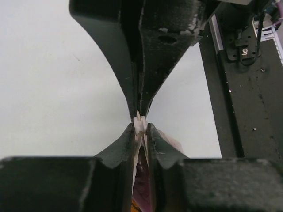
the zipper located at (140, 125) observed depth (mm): 142
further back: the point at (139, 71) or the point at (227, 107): point at (227, 107)
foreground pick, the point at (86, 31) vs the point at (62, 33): point at (86, 31)
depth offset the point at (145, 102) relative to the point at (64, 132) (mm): -258
